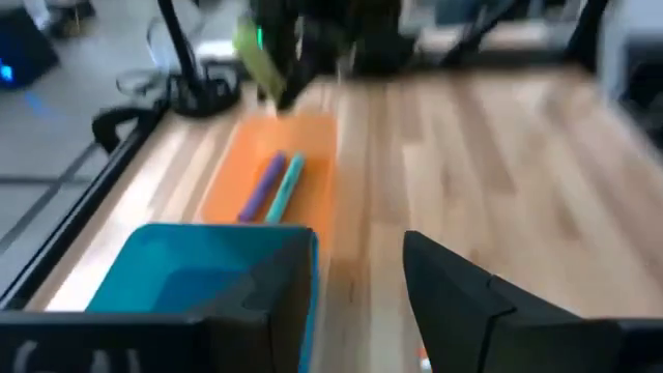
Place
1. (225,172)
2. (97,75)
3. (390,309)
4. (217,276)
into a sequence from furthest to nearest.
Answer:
(97,75) → (225,172) → (217,276) → (390,309)

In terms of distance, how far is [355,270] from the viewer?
348 millimetres

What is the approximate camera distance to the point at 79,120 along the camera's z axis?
2.30 meters

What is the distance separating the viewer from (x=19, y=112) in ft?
8.11

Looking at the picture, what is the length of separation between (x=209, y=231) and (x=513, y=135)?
43.4cm

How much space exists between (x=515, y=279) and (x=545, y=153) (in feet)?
0.71

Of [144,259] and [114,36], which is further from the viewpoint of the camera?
[114,36]

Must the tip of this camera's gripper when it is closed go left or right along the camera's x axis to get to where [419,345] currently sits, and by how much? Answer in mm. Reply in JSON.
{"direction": "right", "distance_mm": 64}

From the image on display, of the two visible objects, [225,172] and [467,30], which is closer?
[225,172]

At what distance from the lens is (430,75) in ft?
2.10

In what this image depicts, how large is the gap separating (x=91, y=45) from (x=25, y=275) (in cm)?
393.2

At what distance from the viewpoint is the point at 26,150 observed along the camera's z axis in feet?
6.91

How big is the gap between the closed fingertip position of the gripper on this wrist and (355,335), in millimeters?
216

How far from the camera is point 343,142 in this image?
0.51 metres

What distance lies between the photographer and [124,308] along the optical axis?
0.31 meters

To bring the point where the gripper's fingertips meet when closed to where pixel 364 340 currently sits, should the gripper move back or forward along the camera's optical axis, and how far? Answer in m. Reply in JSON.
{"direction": "forward", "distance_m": 0.183}

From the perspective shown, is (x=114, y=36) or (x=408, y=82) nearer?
(x=408, y=82)

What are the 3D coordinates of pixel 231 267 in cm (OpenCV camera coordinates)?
(-11.1, 8.3, 36.3)

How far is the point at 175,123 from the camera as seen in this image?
0.58m

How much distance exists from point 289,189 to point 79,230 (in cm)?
26.7

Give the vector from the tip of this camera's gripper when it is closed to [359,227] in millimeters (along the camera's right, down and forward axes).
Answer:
(20, 23, 280)

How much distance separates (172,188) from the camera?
46.4 centimetres

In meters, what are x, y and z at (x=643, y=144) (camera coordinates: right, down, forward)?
(0.420, -0.063, 0.450)

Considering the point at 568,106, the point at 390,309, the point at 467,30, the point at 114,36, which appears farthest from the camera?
the point at 114,36

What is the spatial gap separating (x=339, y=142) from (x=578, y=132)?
34.8 centimetres

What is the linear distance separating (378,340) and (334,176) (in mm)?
223

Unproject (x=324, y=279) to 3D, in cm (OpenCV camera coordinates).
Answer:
(-0.9, 9.1, 34.5)
